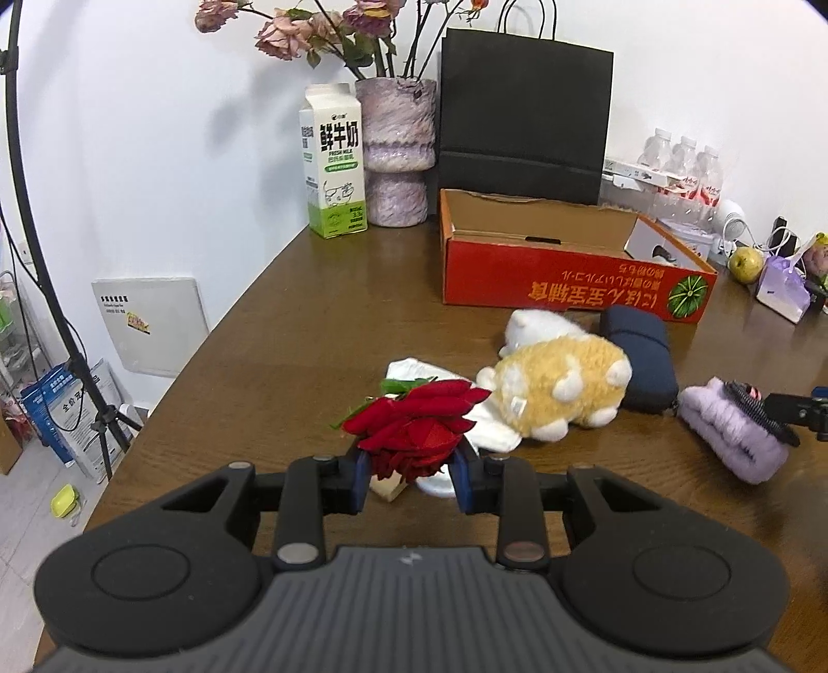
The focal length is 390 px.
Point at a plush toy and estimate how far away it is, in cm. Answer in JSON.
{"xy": [558, 391], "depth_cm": 20.7}
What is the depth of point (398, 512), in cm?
20.4
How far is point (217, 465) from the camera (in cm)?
22.5
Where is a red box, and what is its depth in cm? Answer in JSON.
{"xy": [569, 282], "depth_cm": 36.4}
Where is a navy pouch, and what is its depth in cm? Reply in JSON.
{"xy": [641, 356], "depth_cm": 27.8}
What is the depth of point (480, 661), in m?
0.036
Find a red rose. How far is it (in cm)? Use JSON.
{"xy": [414, 423], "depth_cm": 12.7}
